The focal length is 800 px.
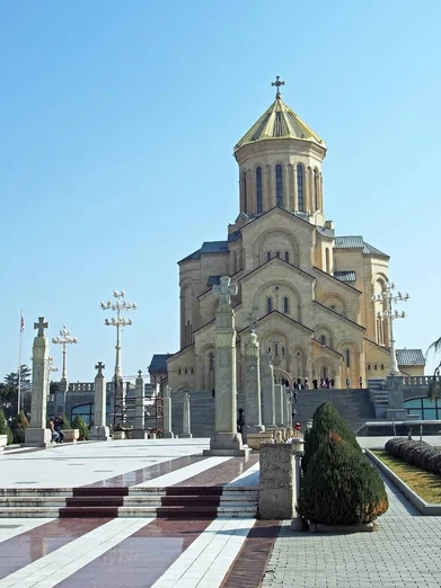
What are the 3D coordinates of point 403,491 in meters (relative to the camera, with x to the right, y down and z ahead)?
(2.91, 3.15, 12.84)

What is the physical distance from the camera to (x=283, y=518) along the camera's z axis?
9733 millimetres

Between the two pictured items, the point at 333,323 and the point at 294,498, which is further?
the point at 333,323

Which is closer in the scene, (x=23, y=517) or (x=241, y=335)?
(x=23, y=517)

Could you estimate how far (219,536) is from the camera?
848 cm

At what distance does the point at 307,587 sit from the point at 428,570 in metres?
1.20

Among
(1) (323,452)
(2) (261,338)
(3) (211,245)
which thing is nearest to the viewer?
(1) (323,452)

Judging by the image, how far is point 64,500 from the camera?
35.0ft

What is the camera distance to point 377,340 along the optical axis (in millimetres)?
57331

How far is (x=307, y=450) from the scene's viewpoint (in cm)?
933

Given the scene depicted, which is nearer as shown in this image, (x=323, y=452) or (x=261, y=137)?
(x=323, y=452)

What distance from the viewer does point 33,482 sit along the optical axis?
12.2 m

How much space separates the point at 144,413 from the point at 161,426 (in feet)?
4.80

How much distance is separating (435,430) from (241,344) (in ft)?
60.5

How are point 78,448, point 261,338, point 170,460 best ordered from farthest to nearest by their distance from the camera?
1. point 261,338
2. point 78,448
3. point 170,460

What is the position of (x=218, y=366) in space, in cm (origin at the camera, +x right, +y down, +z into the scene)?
(-5, 166, 1824)

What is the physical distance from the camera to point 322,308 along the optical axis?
5220cm

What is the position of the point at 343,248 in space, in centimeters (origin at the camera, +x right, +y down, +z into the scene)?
(912, -339, 5932)

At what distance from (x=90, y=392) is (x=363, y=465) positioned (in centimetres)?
4431

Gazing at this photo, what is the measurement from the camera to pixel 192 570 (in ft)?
22.6

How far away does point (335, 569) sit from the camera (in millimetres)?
6922

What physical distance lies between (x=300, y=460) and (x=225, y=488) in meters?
1.26

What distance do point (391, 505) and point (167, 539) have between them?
4294mm
